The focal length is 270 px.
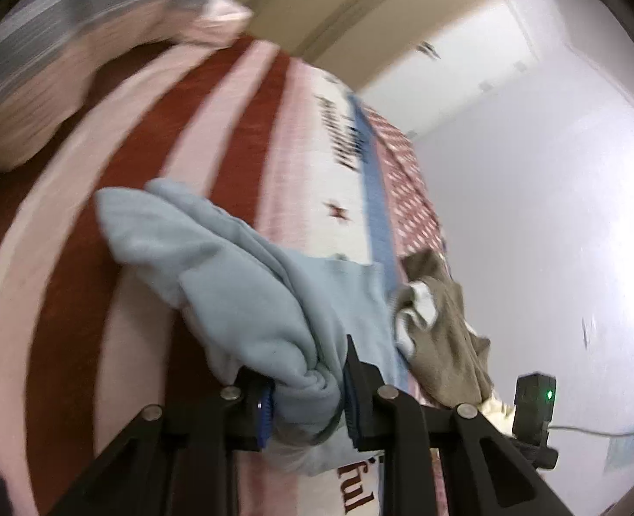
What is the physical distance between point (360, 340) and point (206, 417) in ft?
0.89

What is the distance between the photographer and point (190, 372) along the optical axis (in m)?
0.20

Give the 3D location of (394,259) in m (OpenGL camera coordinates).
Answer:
(0.152, -0.002, -0.509)

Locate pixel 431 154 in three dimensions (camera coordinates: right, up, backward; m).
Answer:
(1.095, 0.992, -2.240)

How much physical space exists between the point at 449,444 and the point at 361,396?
0.113 ft

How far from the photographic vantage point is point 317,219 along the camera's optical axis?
0.40 metres

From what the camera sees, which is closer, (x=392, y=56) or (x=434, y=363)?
(x=434, y=363)

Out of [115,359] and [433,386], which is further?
[433,386]

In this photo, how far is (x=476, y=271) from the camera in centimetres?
167.6

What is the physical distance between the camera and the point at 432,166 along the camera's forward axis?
2.21 meters

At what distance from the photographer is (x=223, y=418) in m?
0.06

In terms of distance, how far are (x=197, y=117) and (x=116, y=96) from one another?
5.54 inches

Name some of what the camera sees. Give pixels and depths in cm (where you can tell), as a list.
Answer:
- small light blue garment (240,280)
- striped blanket (126,161): 23.8 cm

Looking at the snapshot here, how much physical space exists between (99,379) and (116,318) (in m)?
0.06

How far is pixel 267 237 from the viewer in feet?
1.07

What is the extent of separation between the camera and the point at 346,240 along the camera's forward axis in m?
0.43

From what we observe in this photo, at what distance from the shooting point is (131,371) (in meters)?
0.17

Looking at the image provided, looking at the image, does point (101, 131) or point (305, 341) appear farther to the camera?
point (101, 131)
